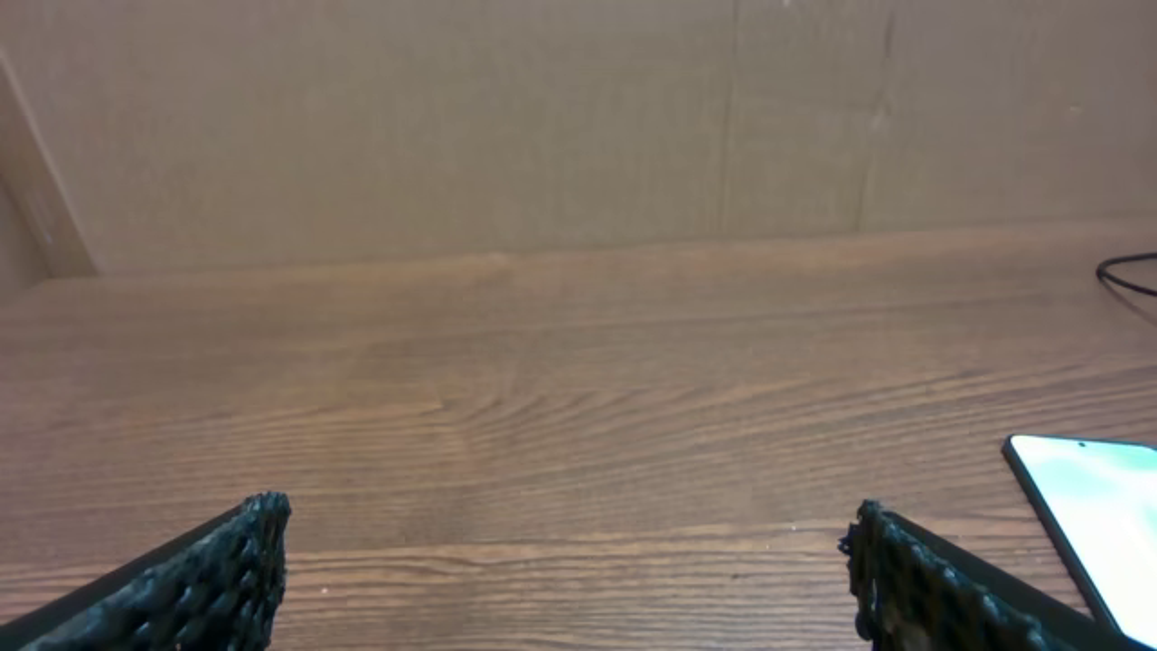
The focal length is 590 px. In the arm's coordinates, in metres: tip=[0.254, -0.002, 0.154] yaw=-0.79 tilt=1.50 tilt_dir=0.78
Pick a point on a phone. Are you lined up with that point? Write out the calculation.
Phone: at (1087, 478)
Where the gripper would land if lowered straight down: below the picture
Gap right in the picture ≈ 0.258 m
Gap up in the picture ≈ 0.155 m
Picture right, in the arm's axes = (cos(yaw), sin(yaw)) = (cos(-0.79), sin(-0.79)) = (0.704, -0.710)
Picture up, in the arm's axes = (-sin(yaw), cos(yaw)) = (0.710, 0.704)
Move = gap right × picture right + gap up × picture up = 0.258 × (0.704, -0.710) + 0.155 × (0.710, 0.704) = (0.292, -0.074) m
Goal = tip + move = (0.254, -0.002) + (0.292, -0.074) = (0.546, -0.076) m
Distance to move = √(0.292² + (-0.074)²) = 0.301 m
Lined up (within 0.02 m)? 0.301 ≥ 0.02, so no
